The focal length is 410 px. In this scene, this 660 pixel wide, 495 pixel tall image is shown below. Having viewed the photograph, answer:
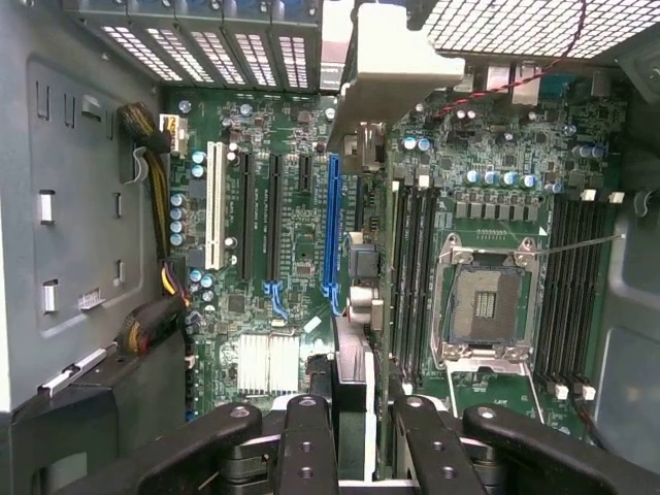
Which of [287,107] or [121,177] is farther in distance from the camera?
[287,107]

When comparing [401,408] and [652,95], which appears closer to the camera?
[401,408]

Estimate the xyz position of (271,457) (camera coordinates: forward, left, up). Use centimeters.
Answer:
(9.8, 1.4, -5.0)

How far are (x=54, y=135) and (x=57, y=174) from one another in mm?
16

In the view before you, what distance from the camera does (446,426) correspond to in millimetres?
105

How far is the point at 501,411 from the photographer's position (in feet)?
0.337

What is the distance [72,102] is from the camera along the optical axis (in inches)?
7.14

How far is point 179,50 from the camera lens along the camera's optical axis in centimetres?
20.6

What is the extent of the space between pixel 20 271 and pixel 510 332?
298 mm

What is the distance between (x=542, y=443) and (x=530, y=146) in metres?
0.251

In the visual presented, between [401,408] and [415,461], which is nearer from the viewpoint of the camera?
[415,461]

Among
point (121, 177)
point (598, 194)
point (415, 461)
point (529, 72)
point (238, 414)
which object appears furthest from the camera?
point (598, 194)

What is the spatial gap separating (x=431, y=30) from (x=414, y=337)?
20.1cm

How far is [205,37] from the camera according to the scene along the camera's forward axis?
0.621ft

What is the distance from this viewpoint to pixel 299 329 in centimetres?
29.7

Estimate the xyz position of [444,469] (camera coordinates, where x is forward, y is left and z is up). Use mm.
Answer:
(77, -22, -41)

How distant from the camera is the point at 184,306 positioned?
24.5 centimetres

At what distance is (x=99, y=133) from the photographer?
0.205m

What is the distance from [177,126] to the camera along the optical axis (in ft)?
0.842

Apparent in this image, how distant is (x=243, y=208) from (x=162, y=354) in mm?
108

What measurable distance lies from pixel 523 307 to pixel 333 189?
0.545 ft

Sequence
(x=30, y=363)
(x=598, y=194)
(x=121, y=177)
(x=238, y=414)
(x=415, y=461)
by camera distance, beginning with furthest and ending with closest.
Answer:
(x=598, y=194)
(x=121, y=177)
(x=30, y=363)
(x=238, y=414)
(x=415, y=461)

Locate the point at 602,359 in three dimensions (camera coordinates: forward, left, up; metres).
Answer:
(0.301, -0.205, -0.080)
